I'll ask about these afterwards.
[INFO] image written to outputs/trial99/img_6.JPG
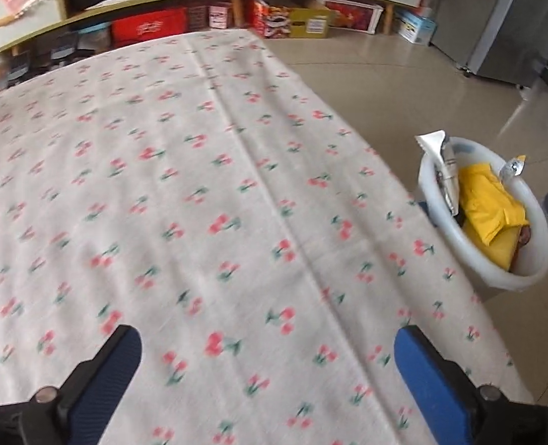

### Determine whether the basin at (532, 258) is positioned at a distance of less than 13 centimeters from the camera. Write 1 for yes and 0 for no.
0

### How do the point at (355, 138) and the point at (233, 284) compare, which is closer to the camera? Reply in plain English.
Closer: the point at (233, 284)

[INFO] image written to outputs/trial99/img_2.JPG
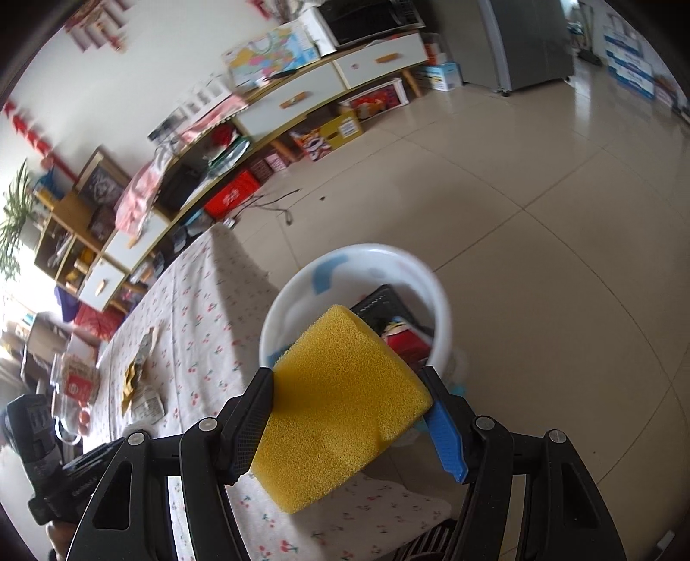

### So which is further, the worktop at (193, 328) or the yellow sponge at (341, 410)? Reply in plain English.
It would be the worktop.

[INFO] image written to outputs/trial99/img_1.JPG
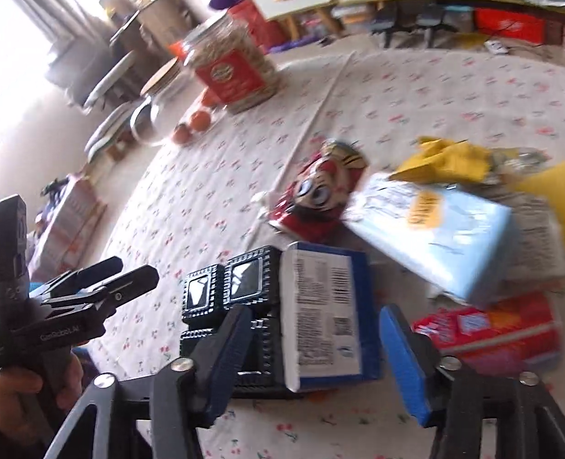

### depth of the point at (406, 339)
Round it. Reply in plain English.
It's 8 centimeters away.

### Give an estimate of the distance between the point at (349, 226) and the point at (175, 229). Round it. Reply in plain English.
25 centimeters

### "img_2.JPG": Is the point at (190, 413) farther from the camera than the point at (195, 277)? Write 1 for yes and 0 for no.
0

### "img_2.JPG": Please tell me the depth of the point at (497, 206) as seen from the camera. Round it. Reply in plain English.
It's 59 centimeters away.

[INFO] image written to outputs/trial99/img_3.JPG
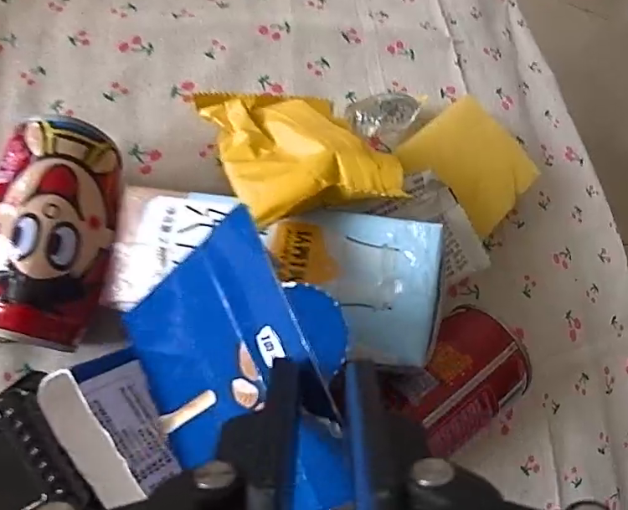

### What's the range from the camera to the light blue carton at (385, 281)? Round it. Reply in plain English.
About 17 centimeters.

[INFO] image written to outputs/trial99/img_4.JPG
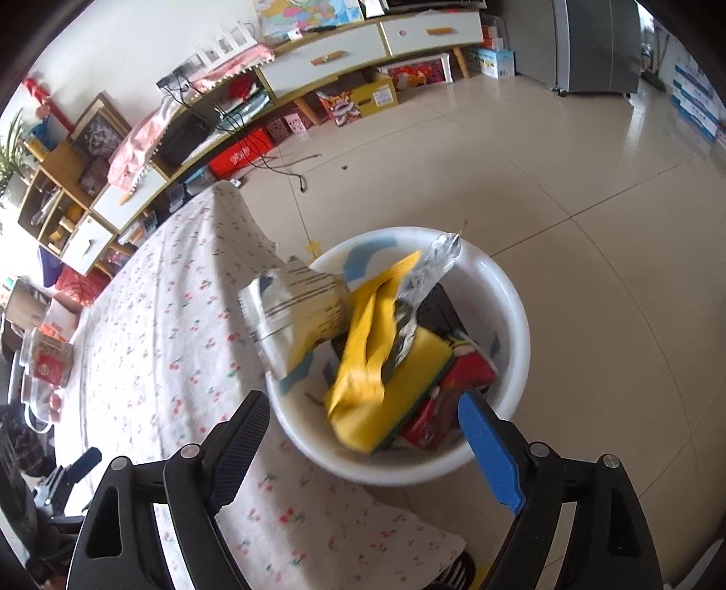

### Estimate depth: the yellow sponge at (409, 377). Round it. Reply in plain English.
The yellow sponge at (409, 377) sits about 17 centimeters away.

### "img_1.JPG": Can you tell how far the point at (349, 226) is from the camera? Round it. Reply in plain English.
Depth: 19 centimeters.

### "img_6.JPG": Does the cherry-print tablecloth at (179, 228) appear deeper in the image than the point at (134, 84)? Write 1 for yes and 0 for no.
0

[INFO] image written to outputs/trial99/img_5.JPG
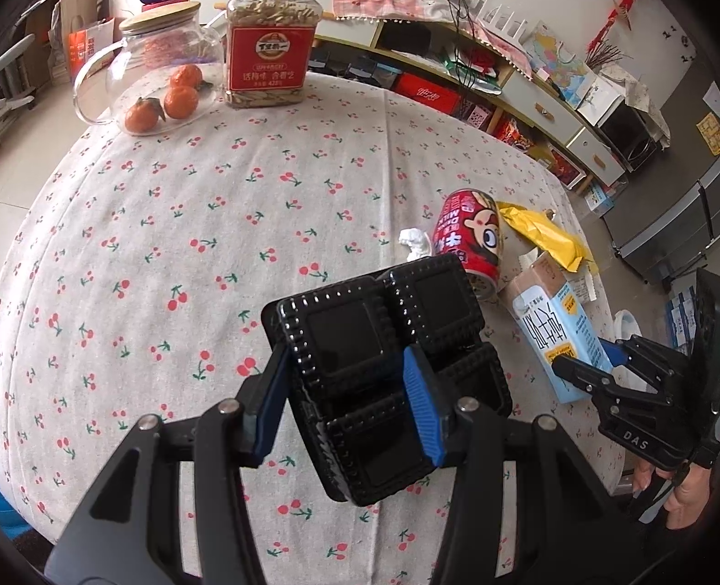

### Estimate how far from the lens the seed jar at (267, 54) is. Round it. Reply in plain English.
The seed jar at (267, 54) sits about 19 centimeters away.

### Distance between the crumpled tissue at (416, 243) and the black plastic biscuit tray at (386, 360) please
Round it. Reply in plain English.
Roughly 10 centimeters.

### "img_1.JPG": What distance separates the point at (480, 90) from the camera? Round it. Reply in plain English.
22 centimeters, roughly.

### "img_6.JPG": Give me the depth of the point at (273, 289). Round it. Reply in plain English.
It's 18 centimeters away.

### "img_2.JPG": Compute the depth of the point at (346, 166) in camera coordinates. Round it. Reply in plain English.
Somewhere near 94 centimeters.

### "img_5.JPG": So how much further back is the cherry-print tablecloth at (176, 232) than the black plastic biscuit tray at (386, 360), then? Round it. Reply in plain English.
5 centimeters behind.

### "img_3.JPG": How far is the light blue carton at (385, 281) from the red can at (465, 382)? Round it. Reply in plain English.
About 6 centimeters apart.

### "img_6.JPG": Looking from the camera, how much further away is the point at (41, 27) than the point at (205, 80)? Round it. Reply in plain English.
The point at (41, 27) sits 38 centimeters further back.

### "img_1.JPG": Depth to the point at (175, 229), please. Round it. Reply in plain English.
Estimated at 35 centimeters.

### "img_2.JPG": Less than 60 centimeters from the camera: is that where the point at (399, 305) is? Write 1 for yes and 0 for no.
1

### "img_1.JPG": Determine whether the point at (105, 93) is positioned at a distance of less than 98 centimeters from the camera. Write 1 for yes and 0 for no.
0

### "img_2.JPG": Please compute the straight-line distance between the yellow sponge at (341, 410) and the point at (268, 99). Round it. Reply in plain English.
Somewhere around 120 centimeters.

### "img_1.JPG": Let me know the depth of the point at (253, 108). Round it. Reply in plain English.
40 centimeters from the camera.

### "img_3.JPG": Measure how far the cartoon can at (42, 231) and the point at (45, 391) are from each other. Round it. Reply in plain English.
Looks like 6 centimeters.

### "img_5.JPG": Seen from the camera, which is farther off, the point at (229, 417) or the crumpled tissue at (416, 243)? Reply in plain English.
Farther: the crumpled tissue at (416, 243)

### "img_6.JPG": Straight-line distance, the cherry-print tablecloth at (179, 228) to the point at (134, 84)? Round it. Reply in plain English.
My estimate is 19 centimeters.

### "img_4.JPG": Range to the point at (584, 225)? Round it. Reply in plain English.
Looks like 48 centimeters.

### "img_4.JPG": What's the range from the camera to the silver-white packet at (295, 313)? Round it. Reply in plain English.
Approximately 20 centimeters.

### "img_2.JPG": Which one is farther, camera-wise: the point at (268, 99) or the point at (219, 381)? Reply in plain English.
The point at (268, 99) is further away.

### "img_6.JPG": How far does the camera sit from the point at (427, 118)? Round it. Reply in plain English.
Close to 90 centimeters.

